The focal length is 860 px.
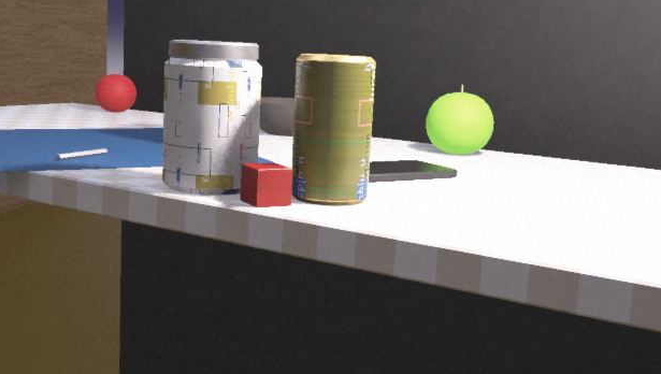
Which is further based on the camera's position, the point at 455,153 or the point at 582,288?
the point at 455,153

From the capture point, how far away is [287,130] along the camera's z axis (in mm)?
1167

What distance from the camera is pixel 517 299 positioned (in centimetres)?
56.9

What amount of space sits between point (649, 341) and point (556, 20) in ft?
1.515

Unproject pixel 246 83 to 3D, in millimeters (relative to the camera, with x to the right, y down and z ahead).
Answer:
(-70, -87, 718)

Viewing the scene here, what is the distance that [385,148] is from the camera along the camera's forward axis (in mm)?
1101

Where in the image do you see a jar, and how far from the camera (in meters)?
[210, 115], 0.708 meters

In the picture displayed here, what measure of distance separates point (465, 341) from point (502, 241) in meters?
0.762

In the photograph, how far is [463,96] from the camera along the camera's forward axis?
1056 millimetres

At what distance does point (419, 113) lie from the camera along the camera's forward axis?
52.62 inches

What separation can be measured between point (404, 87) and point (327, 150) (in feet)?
2.199

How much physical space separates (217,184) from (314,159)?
86 mm

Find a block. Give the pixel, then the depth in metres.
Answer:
(266, 185), 0.683 metres

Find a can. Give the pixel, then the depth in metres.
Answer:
[332, 129], 0.693 metres

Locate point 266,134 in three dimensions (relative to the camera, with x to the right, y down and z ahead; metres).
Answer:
(-0.089, -0.072, 1.187)

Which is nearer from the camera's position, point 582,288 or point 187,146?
point 582,288

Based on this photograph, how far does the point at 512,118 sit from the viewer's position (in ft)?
4.142

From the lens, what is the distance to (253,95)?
0.727 meters

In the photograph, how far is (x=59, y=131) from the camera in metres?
1.103
